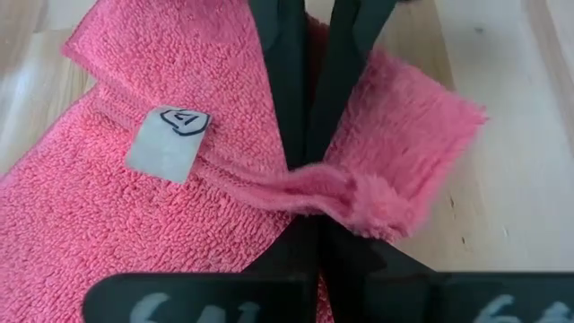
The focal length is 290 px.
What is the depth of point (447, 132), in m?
0.097
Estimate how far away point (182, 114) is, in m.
0.116
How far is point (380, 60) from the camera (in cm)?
10.9
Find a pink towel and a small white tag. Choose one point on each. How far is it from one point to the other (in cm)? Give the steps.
Pink towel: at (100, 221), depth ≈ 11.5 cm
Small white tag: at (162, 153), depth ≈ 11.0 cm
Gap in the image plane ≈ 3.8 cm
Depth gap = 11.5 - 11.0 = 0.5 cm
Straight-line distance = √(gap in the image plane² + depth gap²) = √(3.8² + 0.5²) = 3.8 cm
